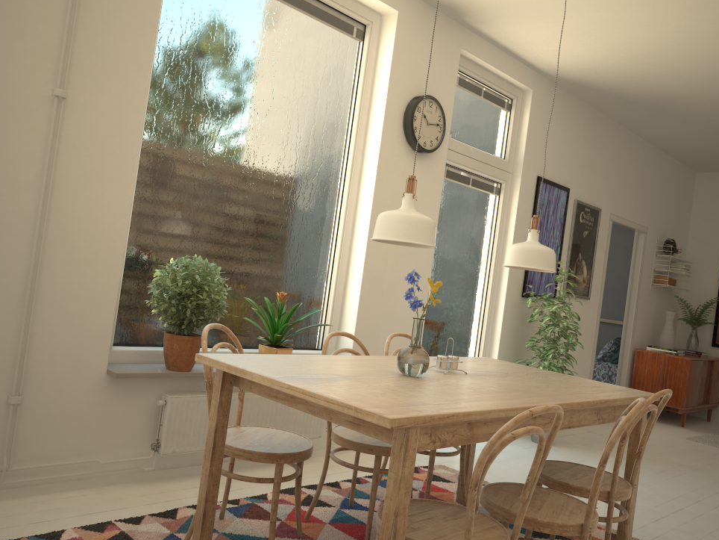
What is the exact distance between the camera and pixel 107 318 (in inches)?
115

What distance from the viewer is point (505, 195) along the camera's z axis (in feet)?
17.3

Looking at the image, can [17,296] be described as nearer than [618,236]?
Yes

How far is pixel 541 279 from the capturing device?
559cm

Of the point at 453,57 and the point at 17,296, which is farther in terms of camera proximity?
the point at 453,57

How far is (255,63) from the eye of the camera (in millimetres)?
3571

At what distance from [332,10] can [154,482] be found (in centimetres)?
279

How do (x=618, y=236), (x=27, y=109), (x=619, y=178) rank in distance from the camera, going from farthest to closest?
(x=618, y=236), (x=619, y=178), (x=27, y=109)

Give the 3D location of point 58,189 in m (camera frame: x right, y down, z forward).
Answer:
(-1.25, -0.33, 2.72)

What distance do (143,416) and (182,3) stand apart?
6.58 ft

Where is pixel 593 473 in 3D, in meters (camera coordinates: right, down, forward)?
(0.96, 0.84, 2.74)

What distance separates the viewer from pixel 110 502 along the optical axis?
9.22 ft

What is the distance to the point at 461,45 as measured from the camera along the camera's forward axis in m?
4.56

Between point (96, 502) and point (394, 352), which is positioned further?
point (394, 352)

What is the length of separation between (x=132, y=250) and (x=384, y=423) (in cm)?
197

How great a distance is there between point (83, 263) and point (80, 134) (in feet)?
1.78

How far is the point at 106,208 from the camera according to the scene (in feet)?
9.43

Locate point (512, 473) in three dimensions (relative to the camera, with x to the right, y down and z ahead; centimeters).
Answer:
(96, 127, 418)

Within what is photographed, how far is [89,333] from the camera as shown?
2871 mm

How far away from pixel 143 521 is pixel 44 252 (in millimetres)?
1158

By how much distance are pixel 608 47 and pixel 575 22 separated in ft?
1.59

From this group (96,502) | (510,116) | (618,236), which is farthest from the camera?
(618,236)

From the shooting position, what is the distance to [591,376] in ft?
21.3
